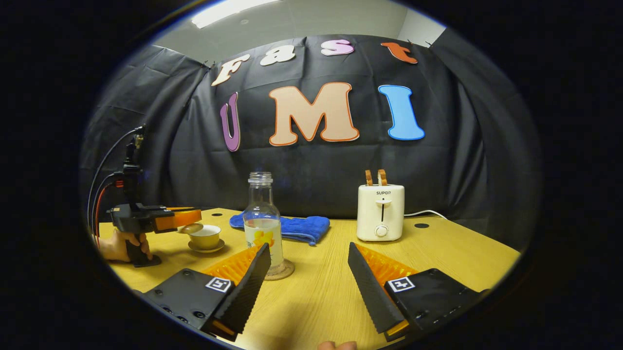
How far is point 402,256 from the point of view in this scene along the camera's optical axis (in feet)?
0.761

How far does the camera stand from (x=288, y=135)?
566 millimetres

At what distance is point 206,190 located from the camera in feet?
2.034

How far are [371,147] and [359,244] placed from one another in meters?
0.391

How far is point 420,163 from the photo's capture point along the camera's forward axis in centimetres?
45.6

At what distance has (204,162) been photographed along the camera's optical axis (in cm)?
58.0

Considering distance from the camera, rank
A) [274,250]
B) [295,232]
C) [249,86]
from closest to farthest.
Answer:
[274,250] < [295,232] < [249,86]

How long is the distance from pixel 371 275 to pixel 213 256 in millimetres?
324

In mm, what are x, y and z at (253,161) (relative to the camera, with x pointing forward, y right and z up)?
(626, -264, 130)

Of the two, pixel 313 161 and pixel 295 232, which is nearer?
pixel 295 232

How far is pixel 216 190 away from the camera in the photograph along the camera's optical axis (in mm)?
646

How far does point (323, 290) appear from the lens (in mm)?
168

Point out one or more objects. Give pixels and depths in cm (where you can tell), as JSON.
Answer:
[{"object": "bottle", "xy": [263, 224], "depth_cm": 20.5}, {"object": "toaster", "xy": [380, 212], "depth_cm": 33.1}, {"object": "coaster", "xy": [280, 273], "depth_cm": 21.2}, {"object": "folded blue towel", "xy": [297, 227]}, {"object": "table", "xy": [438, 248]}, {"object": "lid", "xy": [191, 228]}]

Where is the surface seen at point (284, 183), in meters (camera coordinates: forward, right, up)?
(0.616, -0.115, 0.013)

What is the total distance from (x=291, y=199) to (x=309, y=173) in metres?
0.146

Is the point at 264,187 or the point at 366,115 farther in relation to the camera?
the point at 366,115

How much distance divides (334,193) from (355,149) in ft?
0.691

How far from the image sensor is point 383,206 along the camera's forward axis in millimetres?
328
